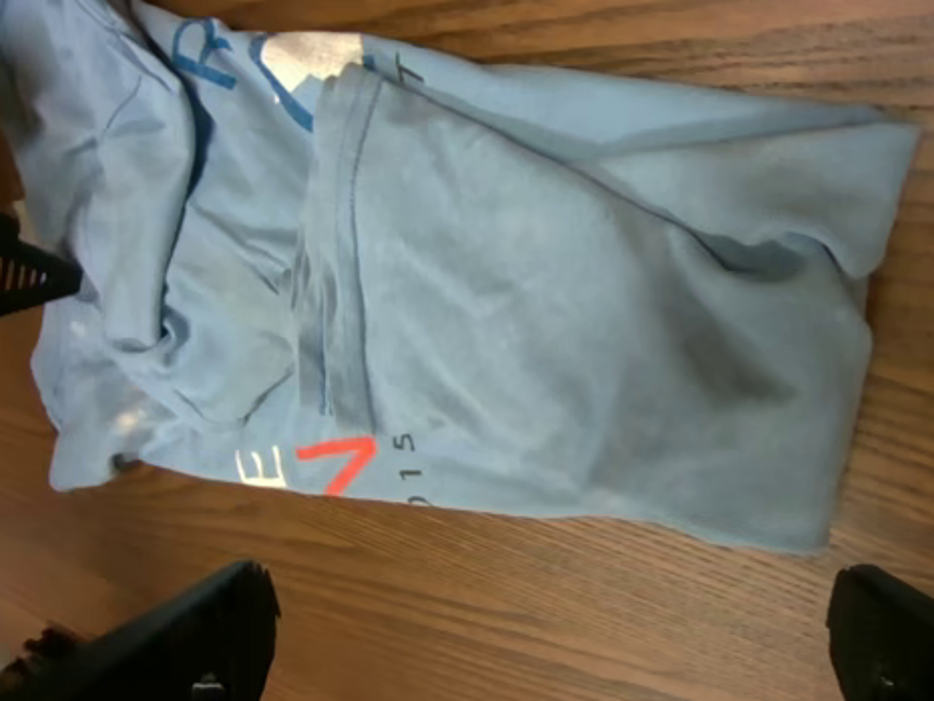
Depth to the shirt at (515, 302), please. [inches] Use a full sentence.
The range from the camera to the shirt is 9 in.
